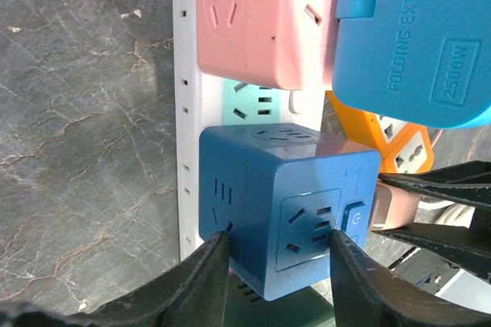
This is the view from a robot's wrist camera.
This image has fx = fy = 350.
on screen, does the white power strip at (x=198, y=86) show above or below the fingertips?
above
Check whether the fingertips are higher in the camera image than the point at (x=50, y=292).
yes
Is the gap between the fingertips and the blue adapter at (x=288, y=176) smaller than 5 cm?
yes
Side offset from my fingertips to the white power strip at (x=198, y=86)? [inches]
left: 1.4
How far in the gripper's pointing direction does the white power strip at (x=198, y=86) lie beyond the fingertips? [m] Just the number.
0.053
